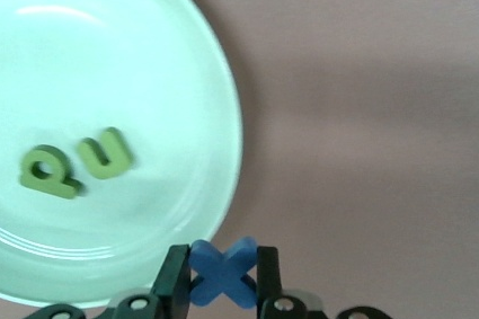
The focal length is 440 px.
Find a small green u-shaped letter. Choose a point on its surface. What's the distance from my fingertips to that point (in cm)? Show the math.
Where the fingertips would meet: pixel (221, 287), depth ≈ 16.4 cm
Small green u-shaped letter: pixel (106, 159), depth ≈ 23.2 cm
Ahead = object depth − fingertip depth = 23.2 − 16.4 = 6.8 cm
Right of the fingertips ≈ -6.6 cm
Down from the fingertips ≈ -4.2 cm
Total distance = √(ahead² + right² + down²) = √(6.8² + (-6.6)² + (-4.2)²) = 10.4 cm
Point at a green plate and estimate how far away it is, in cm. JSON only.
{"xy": [36, 32], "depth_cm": 22.0}
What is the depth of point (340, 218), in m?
0.243
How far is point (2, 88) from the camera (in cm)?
22.9
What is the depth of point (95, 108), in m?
0.229
